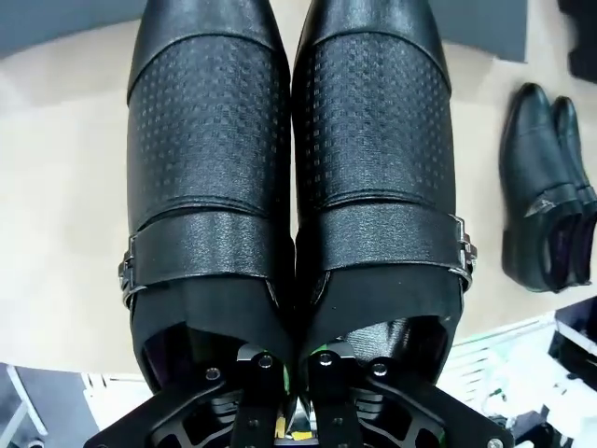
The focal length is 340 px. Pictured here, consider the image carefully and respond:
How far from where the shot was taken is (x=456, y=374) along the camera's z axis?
24.83 inches

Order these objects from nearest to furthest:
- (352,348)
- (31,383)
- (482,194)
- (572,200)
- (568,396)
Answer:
(352,348)
(572,200)
(482,194)
(568,396)
(31,383)

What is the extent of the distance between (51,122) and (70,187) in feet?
0.24

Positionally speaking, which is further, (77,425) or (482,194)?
(77,425)

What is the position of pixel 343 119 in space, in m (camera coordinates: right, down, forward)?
(0.017, -0.040, 0.119)

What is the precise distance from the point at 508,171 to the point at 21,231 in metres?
0.60

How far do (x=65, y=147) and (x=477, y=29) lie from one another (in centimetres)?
44.7

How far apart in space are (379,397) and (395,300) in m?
0.03

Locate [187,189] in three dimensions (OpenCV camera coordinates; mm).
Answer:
(-38, -14, 111)

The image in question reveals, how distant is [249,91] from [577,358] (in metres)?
2.39

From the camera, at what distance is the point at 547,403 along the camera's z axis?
0.48 m

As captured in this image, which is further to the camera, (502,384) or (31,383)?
(31,383)

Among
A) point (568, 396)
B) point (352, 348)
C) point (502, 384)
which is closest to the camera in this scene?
point (352, 348)

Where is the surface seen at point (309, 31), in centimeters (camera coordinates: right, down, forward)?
(0.5, -8.7, 13.1)

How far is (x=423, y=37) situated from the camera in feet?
0.40

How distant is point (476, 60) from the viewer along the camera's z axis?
1.136 ft

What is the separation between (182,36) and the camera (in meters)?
0.11

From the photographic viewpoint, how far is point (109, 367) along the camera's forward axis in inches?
13.80

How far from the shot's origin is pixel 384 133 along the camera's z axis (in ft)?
0.38

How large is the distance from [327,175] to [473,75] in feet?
1.16

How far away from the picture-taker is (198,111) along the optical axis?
0.11 m

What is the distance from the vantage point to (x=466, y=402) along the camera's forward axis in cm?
66.2

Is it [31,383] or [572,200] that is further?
[31,383]
